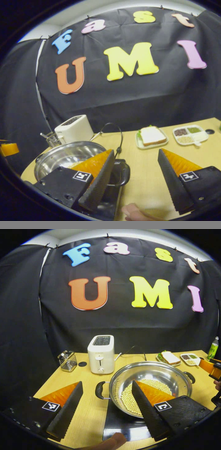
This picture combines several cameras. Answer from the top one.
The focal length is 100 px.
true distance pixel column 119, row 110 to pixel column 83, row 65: 496 millimetres
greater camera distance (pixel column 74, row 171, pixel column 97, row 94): Pixel column 97, row 94
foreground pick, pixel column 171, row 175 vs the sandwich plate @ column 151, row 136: Pixel column 171, row 175
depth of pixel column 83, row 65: 684 millimetres
